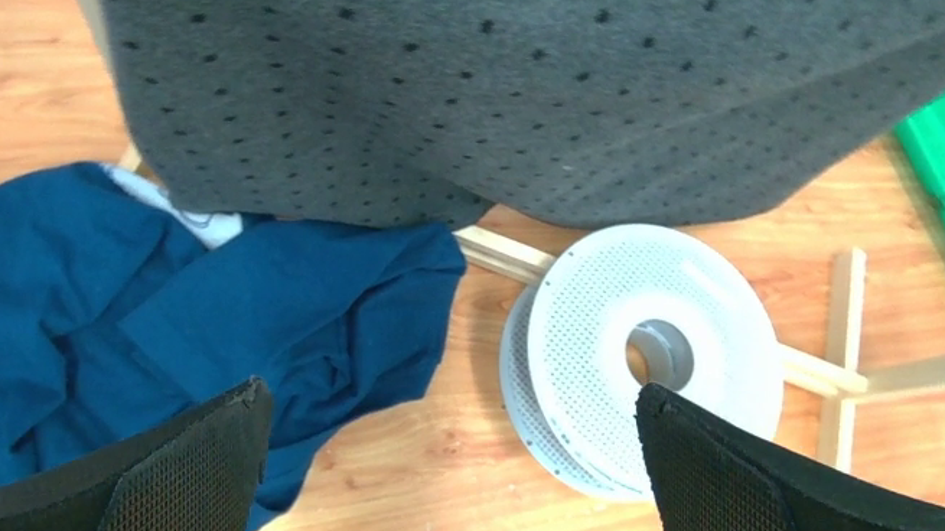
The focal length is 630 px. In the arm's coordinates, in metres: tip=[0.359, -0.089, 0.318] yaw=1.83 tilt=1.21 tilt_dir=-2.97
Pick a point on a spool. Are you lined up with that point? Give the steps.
Spool: pixel (638, 295)
Going straight down, the gripper lands at: (353, 470)
Error right in the image ≈ 0.190 m
Error up in the image ≈ 0.123 m
Image right, in the arm's axes = (cos(yaw), sin(yaw)) = (cos(1.83), sin(1.83)) = (-0.256, 0.967)
Image up, in the arm's axes = (-sin(yaw), cos(yaw)) = (-0.967, -0.256)
Move = error right · image right + error up · image up = 0.190 · (-0.256, 0.967) + 0.123 · (-0.967, -0.256) = (-0.168, 0.152) m
Target = tip + move = (0.359, -0.089) + (-0.168, 0.152) = (0.191, 0.063) m
Length of the move = √((-0.168)² + 0.152²) = 0.227 m
Lined up (within 0.02 m)? 0.227 ≥ 0.02, so no
